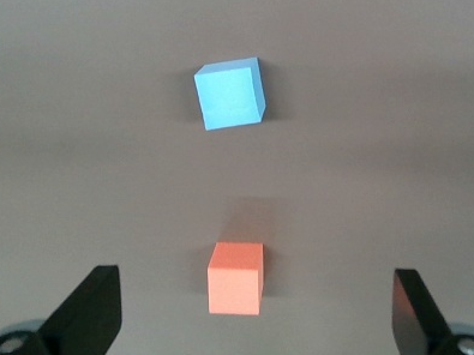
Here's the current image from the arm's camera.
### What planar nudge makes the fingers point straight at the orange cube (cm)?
5.3 left; 18.4 down

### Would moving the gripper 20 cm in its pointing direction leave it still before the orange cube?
yes

